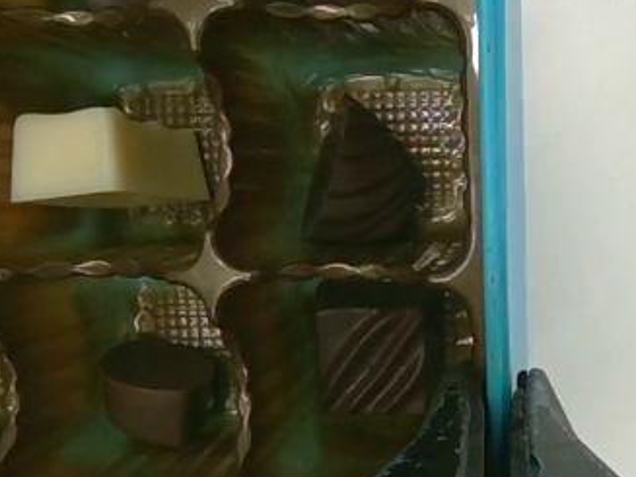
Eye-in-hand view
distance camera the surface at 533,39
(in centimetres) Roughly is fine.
Approximately 30 centimetres

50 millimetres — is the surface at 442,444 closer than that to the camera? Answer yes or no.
No

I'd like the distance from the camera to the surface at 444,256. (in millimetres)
Approximately 163 millimetres

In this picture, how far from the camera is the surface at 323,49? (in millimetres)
Approximately 168 millimetres

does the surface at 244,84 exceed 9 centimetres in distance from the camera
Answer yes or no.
Yes

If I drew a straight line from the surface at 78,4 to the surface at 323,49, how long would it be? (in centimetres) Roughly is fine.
Approximately 5 centimetres

